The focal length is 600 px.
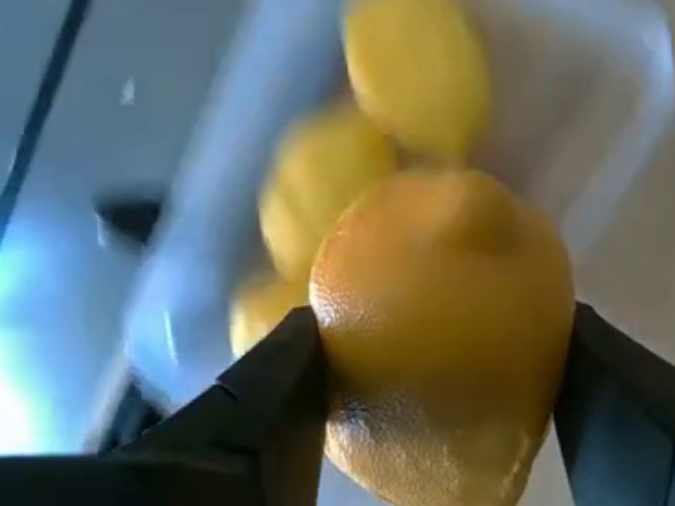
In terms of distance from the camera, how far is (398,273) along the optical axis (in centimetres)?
9.3

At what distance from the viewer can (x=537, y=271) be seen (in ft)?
0.300

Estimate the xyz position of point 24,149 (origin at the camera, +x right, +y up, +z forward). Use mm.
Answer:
(-909, 303, 1793)

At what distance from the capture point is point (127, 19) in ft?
5.038

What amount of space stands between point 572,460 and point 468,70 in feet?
0.408

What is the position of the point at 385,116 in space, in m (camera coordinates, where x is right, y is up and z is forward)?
(0.016, 0.045, 0.195)

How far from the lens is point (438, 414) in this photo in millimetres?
94

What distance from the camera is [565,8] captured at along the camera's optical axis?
0.203 m

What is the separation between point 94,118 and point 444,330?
5.633ft

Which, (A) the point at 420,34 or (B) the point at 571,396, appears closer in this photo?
(B) the point at 571,396

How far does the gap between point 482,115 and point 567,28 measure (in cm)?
5.3

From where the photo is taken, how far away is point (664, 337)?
19.6 centimetres

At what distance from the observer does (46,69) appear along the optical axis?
5.609 feet

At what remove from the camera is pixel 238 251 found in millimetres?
261

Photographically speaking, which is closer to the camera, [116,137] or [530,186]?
[530,186]

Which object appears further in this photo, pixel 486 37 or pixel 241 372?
pixel 486 37

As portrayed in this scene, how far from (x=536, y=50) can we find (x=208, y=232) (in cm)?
14.7

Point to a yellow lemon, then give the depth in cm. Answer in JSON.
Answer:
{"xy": [444, 341], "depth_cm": 9.0}
